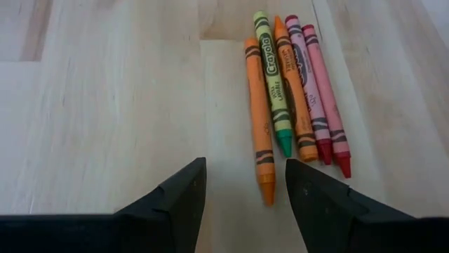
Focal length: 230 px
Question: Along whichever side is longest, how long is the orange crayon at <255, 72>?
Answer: About 92mm.

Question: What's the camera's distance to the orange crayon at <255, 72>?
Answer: I'd estimate 125mm.

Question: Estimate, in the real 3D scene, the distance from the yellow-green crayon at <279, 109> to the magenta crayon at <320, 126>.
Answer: 23mm or so.

